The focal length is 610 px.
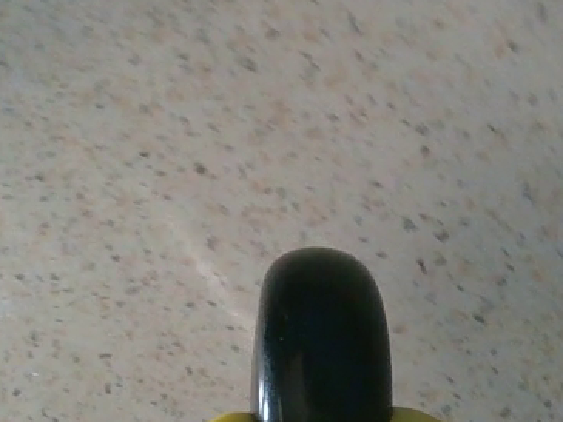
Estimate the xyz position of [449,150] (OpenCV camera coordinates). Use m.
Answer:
(0.046, -0.017, 0.163)

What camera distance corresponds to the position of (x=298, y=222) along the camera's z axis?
0.602 feet

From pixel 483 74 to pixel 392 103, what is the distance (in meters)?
0.026

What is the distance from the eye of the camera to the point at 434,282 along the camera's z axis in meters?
0.166

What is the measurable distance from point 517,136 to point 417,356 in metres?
0.067

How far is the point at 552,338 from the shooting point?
0.152m

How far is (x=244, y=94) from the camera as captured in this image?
7.52 inches

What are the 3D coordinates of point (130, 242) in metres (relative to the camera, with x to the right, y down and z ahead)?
(-0.052, 0.011, 0.212)

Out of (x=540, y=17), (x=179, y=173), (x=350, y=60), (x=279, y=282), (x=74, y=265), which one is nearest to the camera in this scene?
(x=279, y=282)

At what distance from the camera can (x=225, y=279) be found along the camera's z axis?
19.5cm

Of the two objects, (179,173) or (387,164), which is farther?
(179,173)

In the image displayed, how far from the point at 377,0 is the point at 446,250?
73mm

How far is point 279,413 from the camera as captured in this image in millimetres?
84

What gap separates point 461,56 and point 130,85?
112 millimetres

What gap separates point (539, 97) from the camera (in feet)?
0.502

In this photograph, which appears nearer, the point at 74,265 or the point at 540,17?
the point at 540,17

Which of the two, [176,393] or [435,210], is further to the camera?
[176,393]

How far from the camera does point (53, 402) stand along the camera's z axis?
0.229m

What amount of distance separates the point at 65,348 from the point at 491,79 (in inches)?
6.85

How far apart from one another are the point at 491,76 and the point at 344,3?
0.048m

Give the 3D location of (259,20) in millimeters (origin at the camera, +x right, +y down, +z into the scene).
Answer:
(-6, -59, 188)

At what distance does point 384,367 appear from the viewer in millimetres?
87

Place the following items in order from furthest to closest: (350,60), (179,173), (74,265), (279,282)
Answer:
(74,265) > (179,173) > (350,60) > (279,282)
